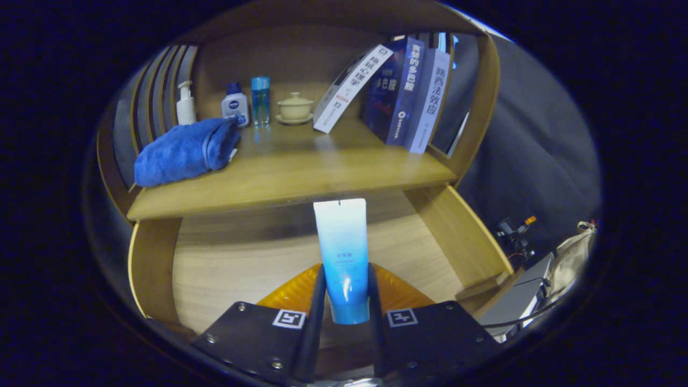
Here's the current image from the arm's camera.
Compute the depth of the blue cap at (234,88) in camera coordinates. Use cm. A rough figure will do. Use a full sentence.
The distance between the lens and the blue cap at (234,88) is 24 cm.
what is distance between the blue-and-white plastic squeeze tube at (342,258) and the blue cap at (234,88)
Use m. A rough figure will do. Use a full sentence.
The straight-line distance between the blue-and-white plastic squeeze tube at (342,258) and the blue cap at (234,88) is 0.42 m.
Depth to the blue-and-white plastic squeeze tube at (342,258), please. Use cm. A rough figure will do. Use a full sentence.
From the lens, the blue-and-white plastic squeeze tube at (342,258) is about 12 cm away.
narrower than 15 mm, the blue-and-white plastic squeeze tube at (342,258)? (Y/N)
N.
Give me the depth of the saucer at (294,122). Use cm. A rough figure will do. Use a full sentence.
Looking through the camera, the saucer at (294,122) is about 33 cm away.
